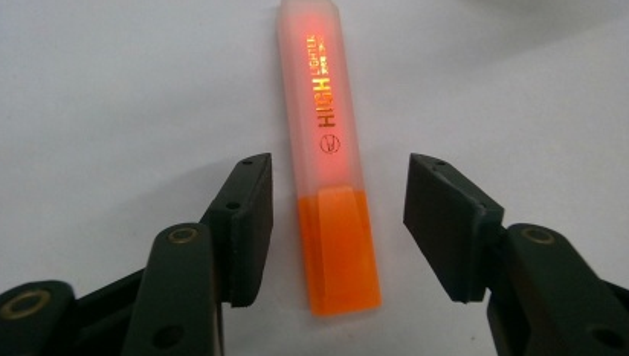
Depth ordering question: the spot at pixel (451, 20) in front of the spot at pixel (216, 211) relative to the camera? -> no
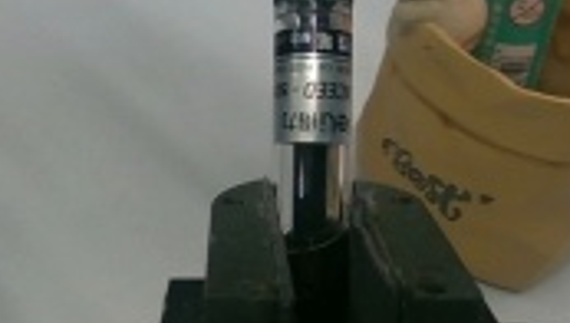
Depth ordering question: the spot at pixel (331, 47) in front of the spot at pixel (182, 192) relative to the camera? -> yes
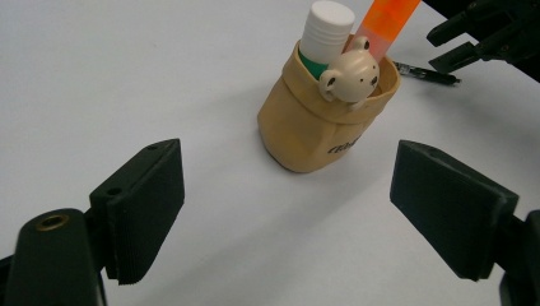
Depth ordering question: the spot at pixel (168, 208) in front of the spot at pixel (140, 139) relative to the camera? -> yes
